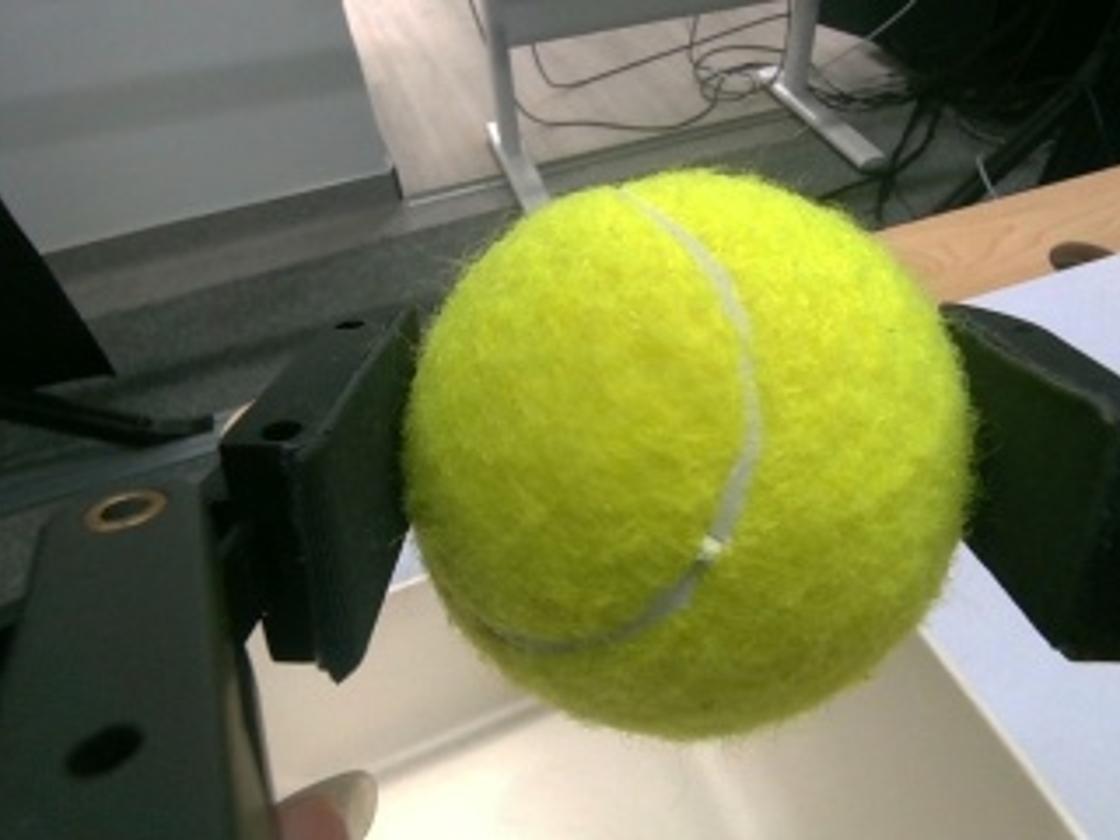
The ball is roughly 6.9 centimetres across.
